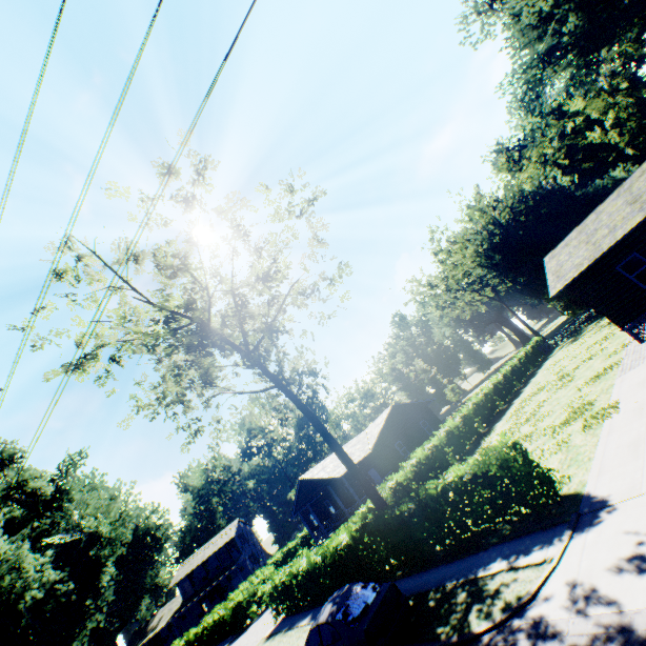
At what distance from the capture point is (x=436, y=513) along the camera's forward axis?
1163 cm

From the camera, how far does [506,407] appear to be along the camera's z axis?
30.1 metres

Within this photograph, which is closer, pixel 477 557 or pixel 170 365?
pixel 477 557

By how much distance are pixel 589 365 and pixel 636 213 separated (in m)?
9.60

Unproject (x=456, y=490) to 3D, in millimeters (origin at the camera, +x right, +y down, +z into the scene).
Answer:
(4302, 5432, 10945)

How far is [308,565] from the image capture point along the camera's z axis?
59.4 ft

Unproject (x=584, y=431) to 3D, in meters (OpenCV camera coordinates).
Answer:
(9.80, 4.08, 12.70)

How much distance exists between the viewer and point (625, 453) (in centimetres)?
933

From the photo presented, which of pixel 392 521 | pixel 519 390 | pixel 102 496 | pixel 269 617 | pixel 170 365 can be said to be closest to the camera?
pixel 392 521

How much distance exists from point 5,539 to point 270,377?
23659mm

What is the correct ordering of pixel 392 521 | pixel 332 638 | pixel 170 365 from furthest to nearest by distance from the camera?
pixel 170 365 > pixel 392 521 > pixel 332 638

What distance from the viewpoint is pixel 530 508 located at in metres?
9.49

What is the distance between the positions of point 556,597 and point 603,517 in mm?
2293

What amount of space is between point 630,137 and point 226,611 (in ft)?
210

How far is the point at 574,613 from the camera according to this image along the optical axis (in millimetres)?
5949

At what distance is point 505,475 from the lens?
9.93m

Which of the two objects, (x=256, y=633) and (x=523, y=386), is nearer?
(x=256, y=633)

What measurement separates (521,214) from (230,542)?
62.2 m

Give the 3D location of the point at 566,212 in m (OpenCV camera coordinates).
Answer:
(27.74, -12.65, 38.53)

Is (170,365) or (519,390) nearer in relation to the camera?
(170,365)

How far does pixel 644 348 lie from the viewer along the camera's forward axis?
16.2 meters

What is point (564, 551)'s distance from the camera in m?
7.52

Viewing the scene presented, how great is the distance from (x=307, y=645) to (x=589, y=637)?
8.23 metres
